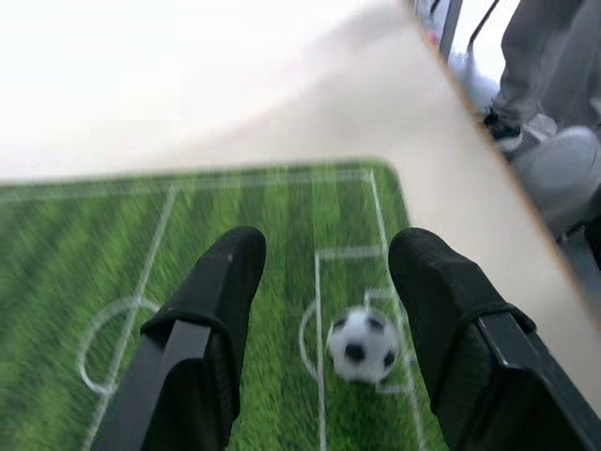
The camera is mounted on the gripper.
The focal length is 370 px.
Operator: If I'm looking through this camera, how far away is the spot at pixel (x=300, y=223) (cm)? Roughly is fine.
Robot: 18 centimetres.
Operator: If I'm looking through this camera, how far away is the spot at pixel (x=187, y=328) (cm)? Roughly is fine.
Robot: 6 centimetres.
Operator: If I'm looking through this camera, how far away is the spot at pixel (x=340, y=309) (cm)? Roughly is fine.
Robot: 15 centimetres.
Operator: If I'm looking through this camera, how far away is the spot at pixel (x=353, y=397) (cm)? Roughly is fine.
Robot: 12 centimetres.
